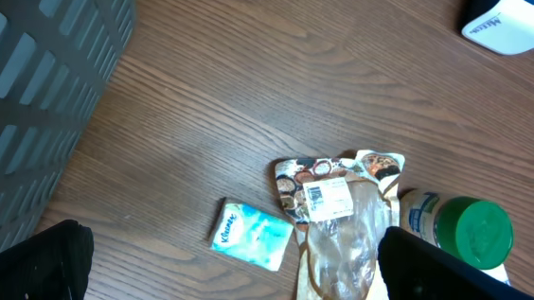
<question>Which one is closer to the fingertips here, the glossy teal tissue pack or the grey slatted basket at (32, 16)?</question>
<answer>Of the glossy teal tissue pack and the grey slatted basket, the one closer to the gripper's fingertips is the grey slatted basket.</answer>
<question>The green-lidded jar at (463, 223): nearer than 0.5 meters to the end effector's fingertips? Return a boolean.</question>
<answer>True</answer>
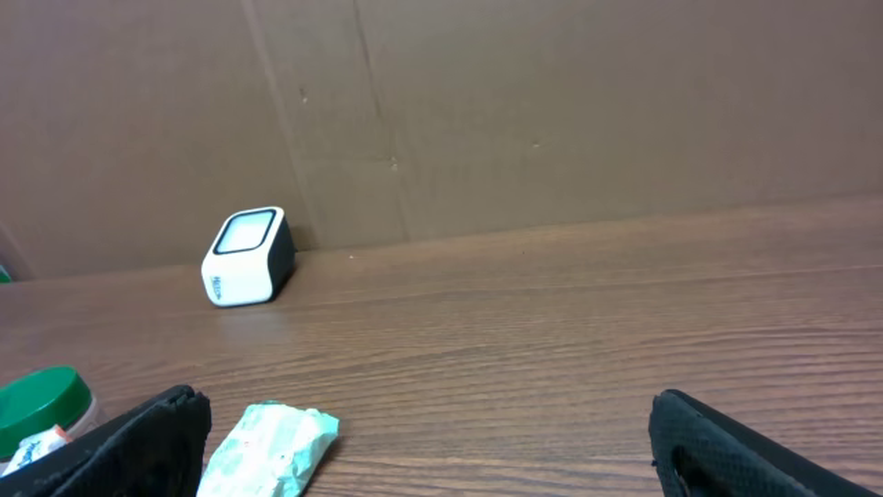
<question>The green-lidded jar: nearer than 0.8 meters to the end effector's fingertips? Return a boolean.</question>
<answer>True</answer>
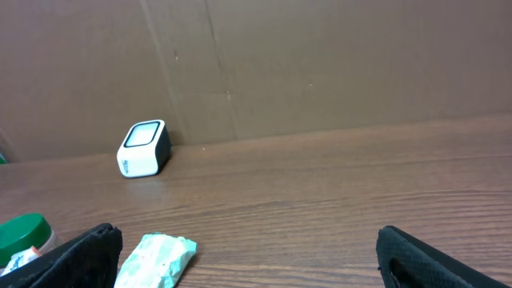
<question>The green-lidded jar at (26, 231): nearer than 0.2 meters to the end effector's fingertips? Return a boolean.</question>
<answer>False</answer>
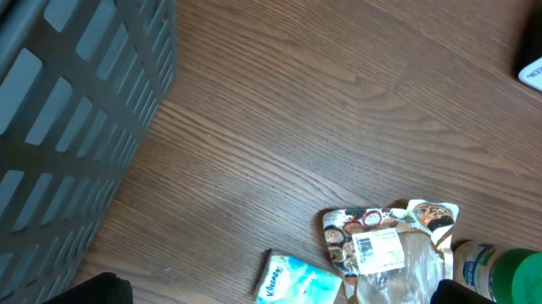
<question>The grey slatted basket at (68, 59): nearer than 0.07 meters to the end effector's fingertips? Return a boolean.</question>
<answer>False</answer>
